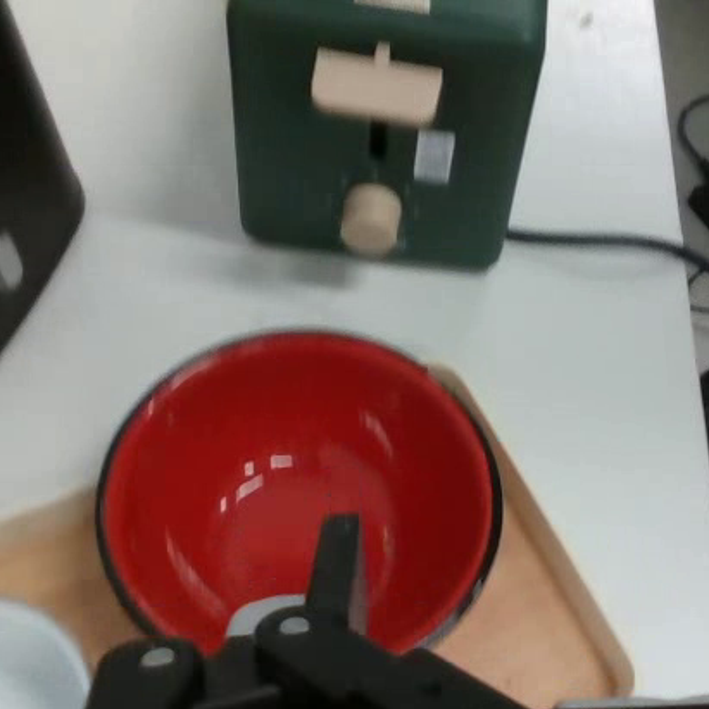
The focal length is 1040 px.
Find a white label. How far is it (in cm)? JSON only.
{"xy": [435, 145], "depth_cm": 45.8}
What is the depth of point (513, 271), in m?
0.546
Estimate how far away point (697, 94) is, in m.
1.446
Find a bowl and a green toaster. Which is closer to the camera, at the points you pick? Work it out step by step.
Bowl: at (278, 432), depth ≈ 45.7 cm
Green toaster: at (382, 111), depth ≈ 39.9 cm
Comparison: 39.9 < 45.7
Closer to the camera: green toaster
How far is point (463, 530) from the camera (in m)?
0.417
